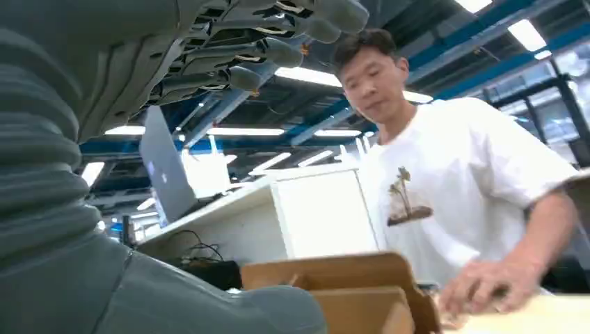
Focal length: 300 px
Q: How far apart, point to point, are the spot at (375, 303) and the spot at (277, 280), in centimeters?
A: Straight line: 10 cm.
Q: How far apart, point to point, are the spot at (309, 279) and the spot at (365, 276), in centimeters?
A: Straight line: 5 cm.
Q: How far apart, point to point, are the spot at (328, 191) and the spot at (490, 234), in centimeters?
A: Straight line: 31 cm.
